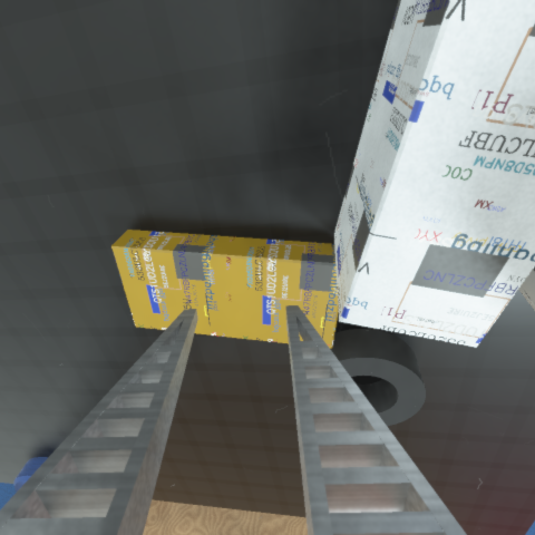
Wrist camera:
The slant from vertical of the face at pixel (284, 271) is 90 degrees.
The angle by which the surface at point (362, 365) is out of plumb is 90 degrees.
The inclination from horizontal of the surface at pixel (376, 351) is 90 degrees.
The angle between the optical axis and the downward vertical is 35 degrees.
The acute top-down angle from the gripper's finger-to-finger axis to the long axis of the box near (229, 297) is 2 degrees.
